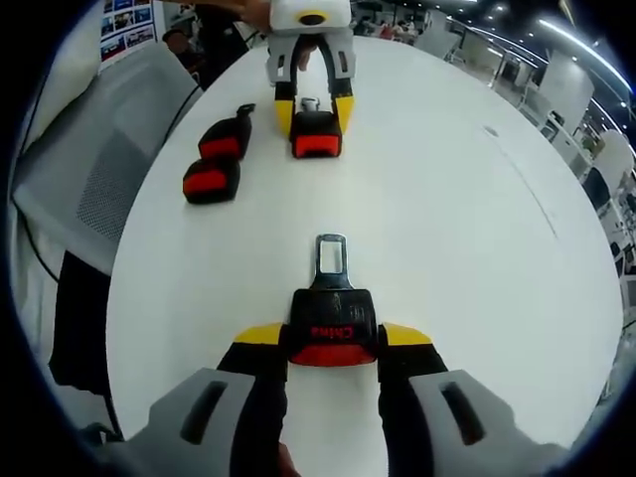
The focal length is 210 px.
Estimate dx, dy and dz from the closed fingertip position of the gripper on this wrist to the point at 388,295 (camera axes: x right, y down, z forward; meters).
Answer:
(0.043, -0.021, 0.019)

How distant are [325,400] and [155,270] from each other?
0.558 feet

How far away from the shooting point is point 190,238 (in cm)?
16.0

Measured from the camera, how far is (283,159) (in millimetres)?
216

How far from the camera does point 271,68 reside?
0.17 m

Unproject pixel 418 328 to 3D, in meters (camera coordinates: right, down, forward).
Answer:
(0.069, 0.064, 0.131)

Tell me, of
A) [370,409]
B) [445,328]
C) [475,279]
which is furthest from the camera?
[475,279]

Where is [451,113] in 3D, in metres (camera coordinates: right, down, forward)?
(0.260, -0.254, 0.311)

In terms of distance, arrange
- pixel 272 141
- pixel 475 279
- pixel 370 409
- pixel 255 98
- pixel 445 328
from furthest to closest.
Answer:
pixel 255 98, pixel 272 141, pixel 475 279, pixel 445 328, pixel 370 409

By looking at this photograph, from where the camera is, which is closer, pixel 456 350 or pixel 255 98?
pixel 456 350

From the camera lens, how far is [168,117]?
0.865 feet

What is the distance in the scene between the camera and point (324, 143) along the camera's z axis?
0.20 metres

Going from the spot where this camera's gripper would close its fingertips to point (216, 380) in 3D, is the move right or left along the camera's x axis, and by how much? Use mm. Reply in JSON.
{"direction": "left", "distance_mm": 41}

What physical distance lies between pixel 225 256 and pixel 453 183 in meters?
0.26

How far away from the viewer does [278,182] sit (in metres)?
0.20

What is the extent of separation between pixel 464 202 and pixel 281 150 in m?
0.22

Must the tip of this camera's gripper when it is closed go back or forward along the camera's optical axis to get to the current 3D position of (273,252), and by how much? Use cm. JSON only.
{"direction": "forward", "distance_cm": 3.2}

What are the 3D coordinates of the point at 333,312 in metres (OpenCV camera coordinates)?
(0.006, 0.042, 0.116)

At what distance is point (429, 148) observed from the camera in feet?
0.81

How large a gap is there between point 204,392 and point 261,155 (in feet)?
0.75

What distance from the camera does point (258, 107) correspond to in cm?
28.6

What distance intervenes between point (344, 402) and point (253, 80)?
56.1cm

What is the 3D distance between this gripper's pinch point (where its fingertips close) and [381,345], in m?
0.04

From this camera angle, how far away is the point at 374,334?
0.11 m

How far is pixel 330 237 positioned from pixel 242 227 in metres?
0.07
